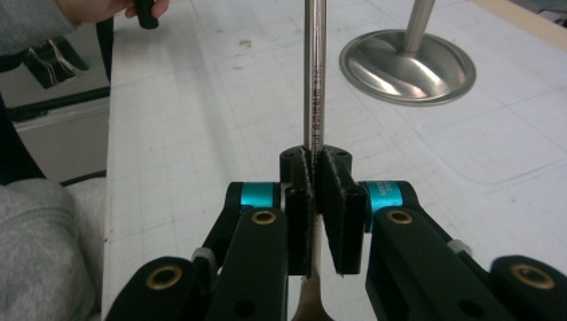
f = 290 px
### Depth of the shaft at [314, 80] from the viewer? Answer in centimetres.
10.5 centimeters

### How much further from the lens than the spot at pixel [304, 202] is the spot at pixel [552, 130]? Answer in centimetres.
18.0 centimeters

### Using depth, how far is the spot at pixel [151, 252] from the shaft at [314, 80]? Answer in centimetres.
17.4 centimeters

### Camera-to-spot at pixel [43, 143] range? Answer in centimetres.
114.2 centimeters

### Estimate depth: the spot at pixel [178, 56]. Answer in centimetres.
36.8 centimeters

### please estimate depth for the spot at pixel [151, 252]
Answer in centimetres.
20.6 centimeters

